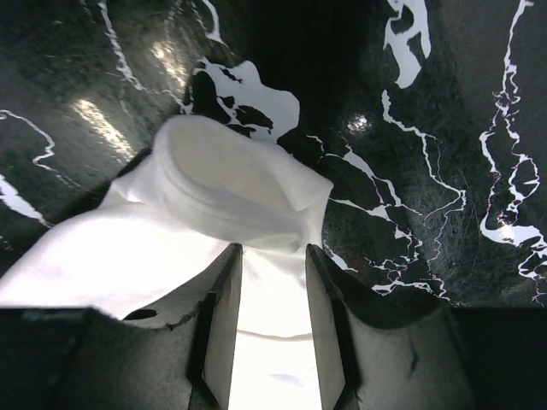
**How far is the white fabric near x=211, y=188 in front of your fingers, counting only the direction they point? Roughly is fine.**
0.01 metres

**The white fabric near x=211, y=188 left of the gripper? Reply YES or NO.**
YES

